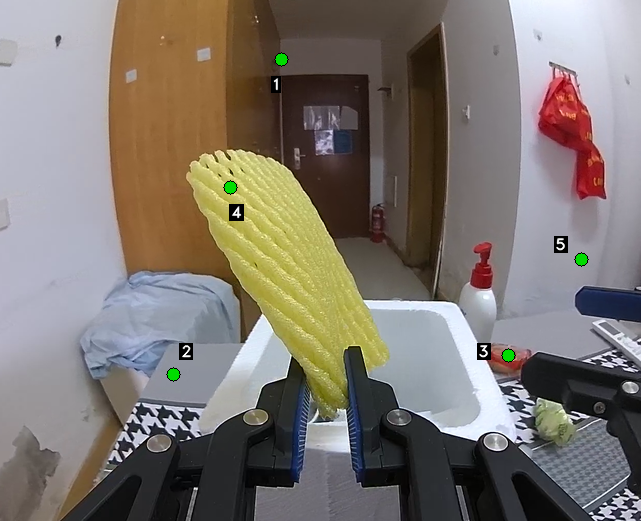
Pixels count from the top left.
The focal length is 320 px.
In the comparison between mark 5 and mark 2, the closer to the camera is mark 2.
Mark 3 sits 39.8 cm from the camera.
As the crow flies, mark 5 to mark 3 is 146.5 cm.
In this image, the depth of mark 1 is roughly 325.8 cm.
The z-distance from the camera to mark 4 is 11.7 cm.
